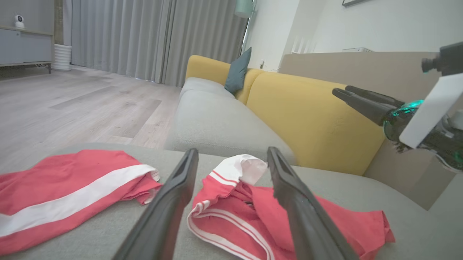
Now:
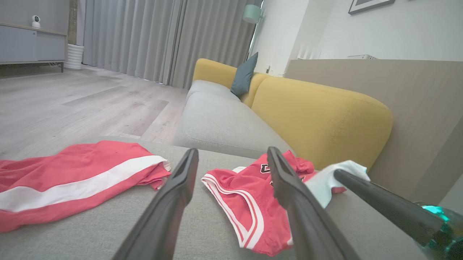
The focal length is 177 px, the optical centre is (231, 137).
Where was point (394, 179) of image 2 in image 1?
[394, 175]
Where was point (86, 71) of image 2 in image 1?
[75, 71]
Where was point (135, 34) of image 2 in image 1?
[124, 32]
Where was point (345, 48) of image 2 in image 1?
[340, 41]
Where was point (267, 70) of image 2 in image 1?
[261, 66]
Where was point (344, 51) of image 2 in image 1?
[338, 44]
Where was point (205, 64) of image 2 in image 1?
[197, 61]
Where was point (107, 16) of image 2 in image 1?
[95, 14]
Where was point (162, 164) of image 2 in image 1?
[150, 173]
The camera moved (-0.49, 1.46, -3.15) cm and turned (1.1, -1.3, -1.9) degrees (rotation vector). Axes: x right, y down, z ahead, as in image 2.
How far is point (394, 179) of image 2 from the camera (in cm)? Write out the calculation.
In image 1: (394, 175)
Lens distortion: too large to triangulate
Depth by eye ≈ 73.2 cm
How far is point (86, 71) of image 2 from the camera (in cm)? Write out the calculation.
In image 1: (75, 71)
Lens distortion: too large to triangulate
Depth by eye ≈ 270.7 cm
